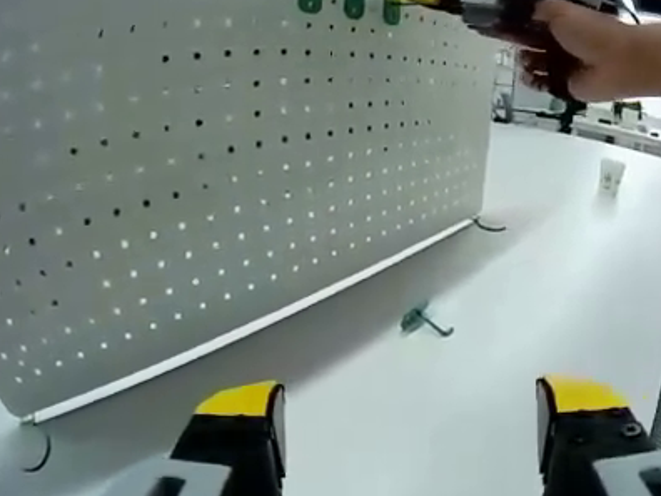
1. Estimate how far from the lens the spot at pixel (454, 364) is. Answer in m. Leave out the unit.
0.290
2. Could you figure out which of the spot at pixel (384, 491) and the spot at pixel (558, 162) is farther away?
spot at pixel (558, 162)
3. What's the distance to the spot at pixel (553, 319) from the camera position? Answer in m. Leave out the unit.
0.320
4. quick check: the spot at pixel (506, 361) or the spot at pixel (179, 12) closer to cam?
spot at pixel (179, 12)
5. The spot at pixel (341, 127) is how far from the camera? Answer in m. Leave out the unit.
0.335
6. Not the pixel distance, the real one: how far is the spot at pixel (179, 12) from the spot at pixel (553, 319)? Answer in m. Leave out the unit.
0.451
